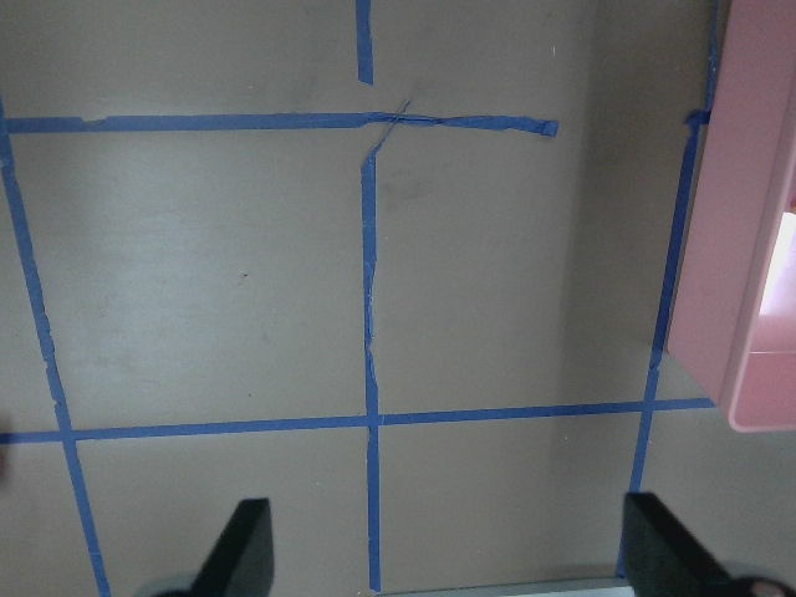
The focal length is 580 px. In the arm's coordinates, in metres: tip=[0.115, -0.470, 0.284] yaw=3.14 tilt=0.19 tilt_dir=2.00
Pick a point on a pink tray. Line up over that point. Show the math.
Pink tray: pixel (734, 322)
Where the gripper would land: (385, 268)
Offset right in the image ~ 0.229 m
Offset up in the image ~ -0.030 m
Image right, in the arm's axes = (cos(yaw), sin(yaw)) = (cos(3.14), sin(3.14)) = (-1.000, 0.002)
Image up, in the arm's axes = (-sin(yaw), cos(yaw)) = (-0.002, -1.000)
Move = offset right * image right + offset up * image up = 0.229 * (-1.000, 0.002) + (-0.030) * (-0.002, -1.000) = (-0.229, 0.030) m
New position = tip + move = (0.115, -0.470) + (-0.229, 0.030) = (-0.114, -0.440) m
Length of the move = sqrt((-0.229)**2 + 0.030**2) = 0.231 m
Lined up before the move (within 0.02 m)? 0.231 >= 0.02, so no
